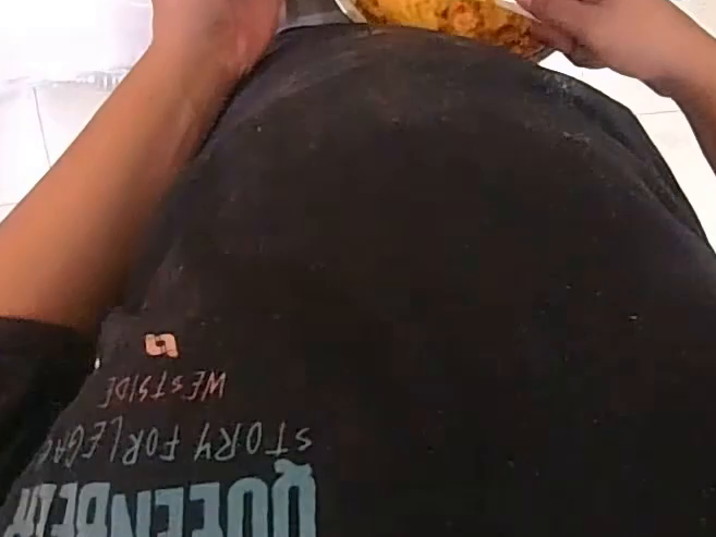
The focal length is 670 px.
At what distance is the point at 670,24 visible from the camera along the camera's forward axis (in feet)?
1.161

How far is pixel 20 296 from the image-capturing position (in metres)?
0.334

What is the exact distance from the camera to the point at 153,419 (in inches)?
7.32

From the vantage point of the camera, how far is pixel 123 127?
358mm

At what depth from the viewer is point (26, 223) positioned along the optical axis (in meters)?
0.345

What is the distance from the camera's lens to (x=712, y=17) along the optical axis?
1.325 metres

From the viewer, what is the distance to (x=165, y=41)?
363 mm
